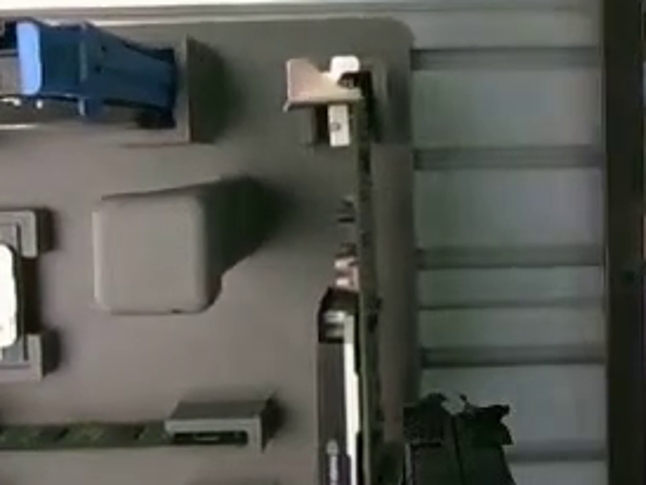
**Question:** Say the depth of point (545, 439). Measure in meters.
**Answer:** 0.372 m

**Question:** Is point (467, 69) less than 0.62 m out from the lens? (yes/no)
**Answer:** yes

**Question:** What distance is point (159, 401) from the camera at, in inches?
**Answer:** 14.8 in

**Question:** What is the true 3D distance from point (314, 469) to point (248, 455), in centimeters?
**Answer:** 2.7 cm

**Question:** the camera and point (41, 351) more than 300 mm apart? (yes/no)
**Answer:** yes

